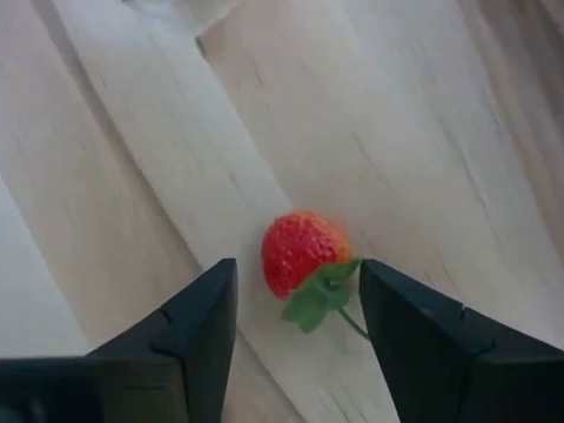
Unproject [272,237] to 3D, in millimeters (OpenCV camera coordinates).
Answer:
(-3, 8, 116)

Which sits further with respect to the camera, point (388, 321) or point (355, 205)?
point (355, 205)

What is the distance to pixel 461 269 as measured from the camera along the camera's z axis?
11.1cm

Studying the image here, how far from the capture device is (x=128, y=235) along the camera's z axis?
0.130 metres

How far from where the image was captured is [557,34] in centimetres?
10.5

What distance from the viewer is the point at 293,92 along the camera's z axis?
0.389 feet

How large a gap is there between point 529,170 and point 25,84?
169 millimetres

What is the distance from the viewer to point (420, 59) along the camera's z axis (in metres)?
0.112

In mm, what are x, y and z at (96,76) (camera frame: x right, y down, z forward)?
(-65, -47, 131)

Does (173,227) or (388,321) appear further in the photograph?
(173,227)

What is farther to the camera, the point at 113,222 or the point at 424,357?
the point at 113,222

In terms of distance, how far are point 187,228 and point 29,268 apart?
2.55 inches

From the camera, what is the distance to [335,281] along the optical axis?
0.113 metres

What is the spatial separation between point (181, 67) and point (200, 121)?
1.9cm

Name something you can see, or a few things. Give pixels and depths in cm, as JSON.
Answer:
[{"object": "green leaf", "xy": [309, 301], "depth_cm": 11.4}]

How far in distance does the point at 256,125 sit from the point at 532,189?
0.082m

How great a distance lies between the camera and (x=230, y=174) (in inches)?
4.84

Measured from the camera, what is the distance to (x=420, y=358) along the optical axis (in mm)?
75
